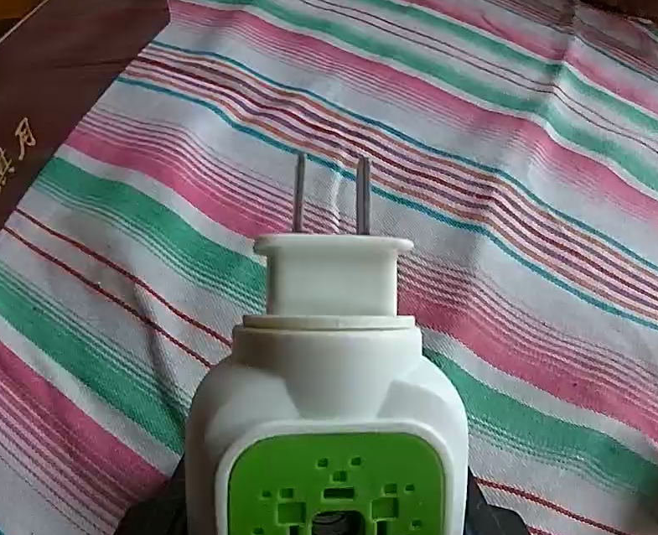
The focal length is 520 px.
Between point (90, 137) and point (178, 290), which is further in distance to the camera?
point (90, 137)

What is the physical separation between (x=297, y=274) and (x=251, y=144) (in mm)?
105

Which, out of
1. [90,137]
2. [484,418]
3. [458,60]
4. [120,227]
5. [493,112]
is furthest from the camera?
[458,60]

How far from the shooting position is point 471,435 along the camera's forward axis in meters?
0.126

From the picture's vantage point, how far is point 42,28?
136 mm

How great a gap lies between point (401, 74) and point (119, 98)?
11.8 cm

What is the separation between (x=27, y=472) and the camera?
0.106 metres

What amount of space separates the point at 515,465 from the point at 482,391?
0.88 inches

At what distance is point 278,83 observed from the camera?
0.200 metres

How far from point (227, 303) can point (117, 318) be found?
0.031m

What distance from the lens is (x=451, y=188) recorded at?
0.574 feet

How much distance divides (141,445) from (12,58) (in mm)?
120

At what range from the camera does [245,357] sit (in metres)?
0.084

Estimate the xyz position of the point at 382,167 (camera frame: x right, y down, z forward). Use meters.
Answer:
(0.019, -0.035, 0.178)

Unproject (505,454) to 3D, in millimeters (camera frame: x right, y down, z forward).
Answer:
(47, 48, 123)

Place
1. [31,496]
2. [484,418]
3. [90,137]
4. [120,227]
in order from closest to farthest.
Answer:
[31,496] < [484,418] < [120,227] < [90,137]

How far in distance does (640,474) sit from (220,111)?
18.9cm

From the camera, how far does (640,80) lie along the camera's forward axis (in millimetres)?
242

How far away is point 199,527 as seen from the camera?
0.251 ft

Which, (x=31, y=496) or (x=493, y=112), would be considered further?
(x=493, y=112)

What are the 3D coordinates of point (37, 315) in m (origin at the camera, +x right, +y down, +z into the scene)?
(-0.084, 0.012, 0.131)

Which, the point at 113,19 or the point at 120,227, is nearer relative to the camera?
the point at 120,227

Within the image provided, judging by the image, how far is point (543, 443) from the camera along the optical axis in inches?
4.94
